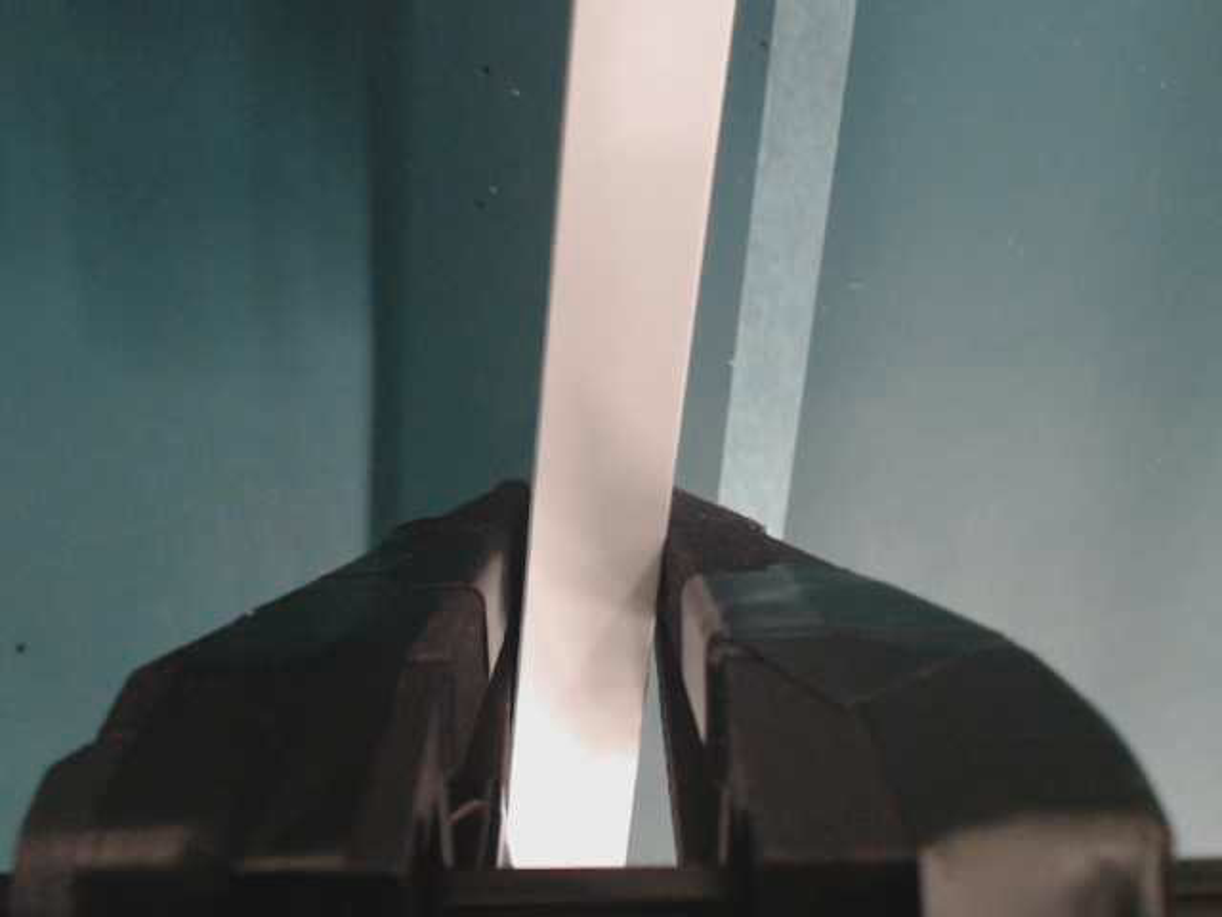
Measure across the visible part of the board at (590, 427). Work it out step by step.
True span ≈ 1.5 cm
Opposite edges: (539, 421), (679, 439)
Span in the image = √((679 − 539)² + (439 − 421)²) = 141 px
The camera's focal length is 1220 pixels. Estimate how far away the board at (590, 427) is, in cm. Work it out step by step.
Depth = focal length × true span / span in the image = 1220 × 1.5 / 141 = 13.0 cm
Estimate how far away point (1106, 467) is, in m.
0.207
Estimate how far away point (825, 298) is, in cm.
19.9
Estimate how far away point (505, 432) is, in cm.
20.5
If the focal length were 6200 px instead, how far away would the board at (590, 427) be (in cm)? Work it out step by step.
Depth = focal length × true span / span in the image = 6200 × 1.5 / 141 = 66.0 cm
